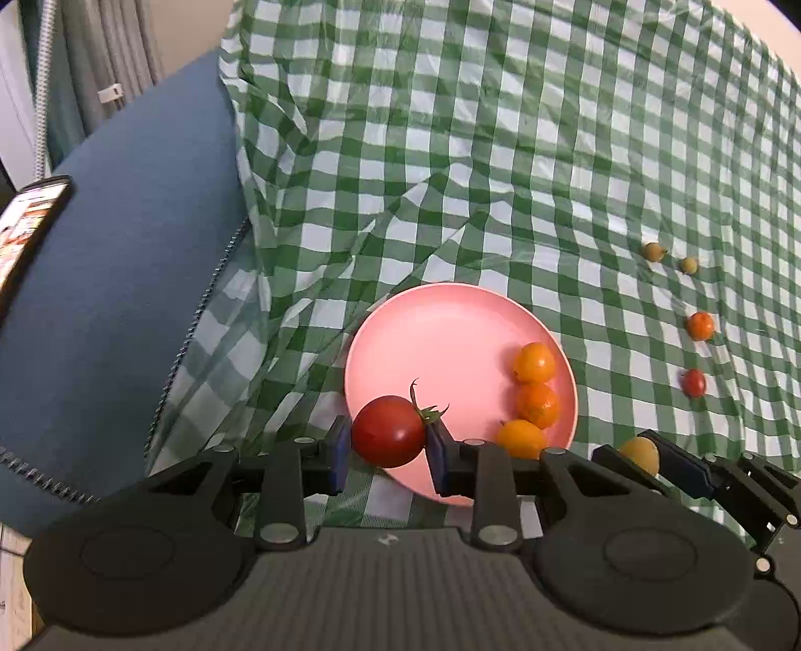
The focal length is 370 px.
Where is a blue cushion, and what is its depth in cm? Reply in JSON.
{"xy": [93, 331], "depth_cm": 17.2}
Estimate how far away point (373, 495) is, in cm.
25.8
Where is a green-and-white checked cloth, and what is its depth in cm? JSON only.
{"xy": [507, 147], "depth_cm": 46.1}
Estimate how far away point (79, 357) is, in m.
0.161
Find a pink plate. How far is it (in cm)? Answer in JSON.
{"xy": [457, 337], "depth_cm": 33.2}
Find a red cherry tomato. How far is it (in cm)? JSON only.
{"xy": [388, 432], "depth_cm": 13.4}
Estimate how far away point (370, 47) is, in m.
0.393
